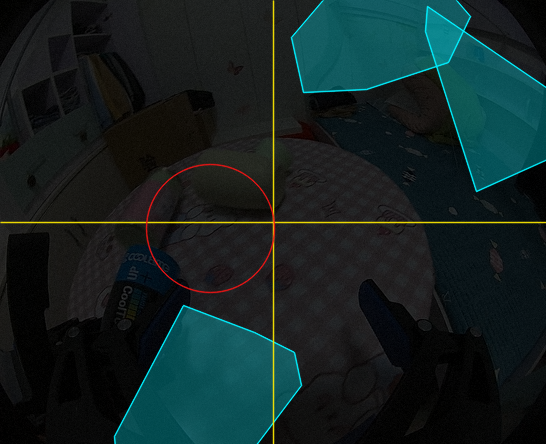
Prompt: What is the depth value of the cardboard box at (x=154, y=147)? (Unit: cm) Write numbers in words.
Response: Eighty-nine centimetres

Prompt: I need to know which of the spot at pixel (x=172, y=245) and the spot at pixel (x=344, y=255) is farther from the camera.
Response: The spot at pixel (x=172, y=245)

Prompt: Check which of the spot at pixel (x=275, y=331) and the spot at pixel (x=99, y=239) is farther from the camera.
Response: The spot at pixel (x=99, y=239)

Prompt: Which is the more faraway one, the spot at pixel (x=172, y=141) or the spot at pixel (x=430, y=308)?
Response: The spot at pixel (x=172, y=141)

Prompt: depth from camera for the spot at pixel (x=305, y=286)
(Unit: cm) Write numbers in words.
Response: Nineteen centimetres

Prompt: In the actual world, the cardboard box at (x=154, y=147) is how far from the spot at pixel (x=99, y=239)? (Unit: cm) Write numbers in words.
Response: Seventy-six centimetres

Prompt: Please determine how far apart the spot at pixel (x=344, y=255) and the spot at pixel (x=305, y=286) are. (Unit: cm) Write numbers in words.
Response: Five centimetres

